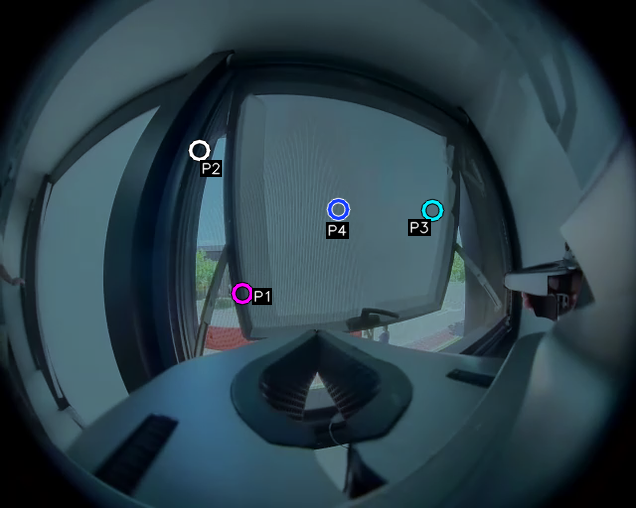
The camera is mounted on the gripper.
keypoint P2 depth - 19 centimetres
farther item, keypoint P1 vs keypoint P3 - Keypoint P3
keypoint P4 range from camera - 42 centimetres
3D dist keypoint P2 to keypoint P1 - 37 centimetres
